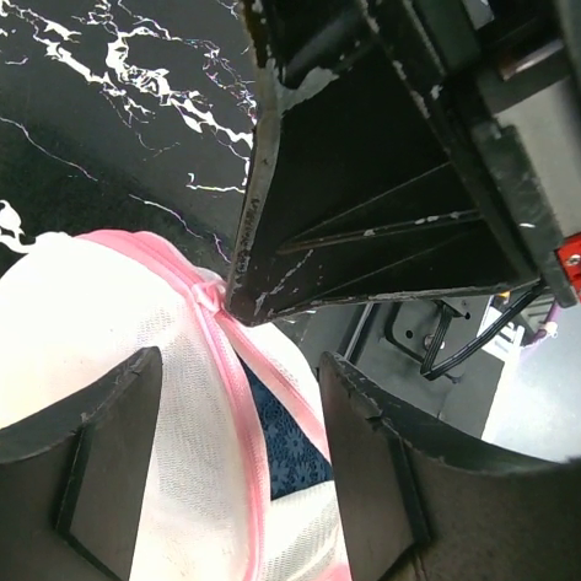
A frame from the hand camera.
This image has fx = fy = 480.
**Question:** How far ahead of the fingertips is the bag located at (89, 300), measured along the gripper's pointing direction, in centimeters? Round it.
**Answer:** 3 cm or so.

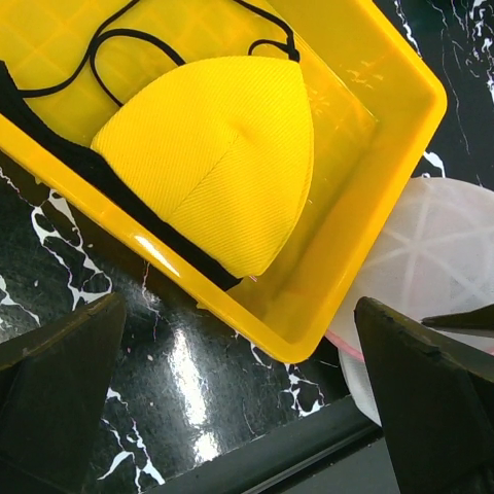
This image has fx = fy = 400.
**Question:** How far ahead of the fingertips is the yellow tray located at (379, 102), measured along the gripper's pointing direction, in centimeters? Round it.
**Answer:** 24 cm or so.

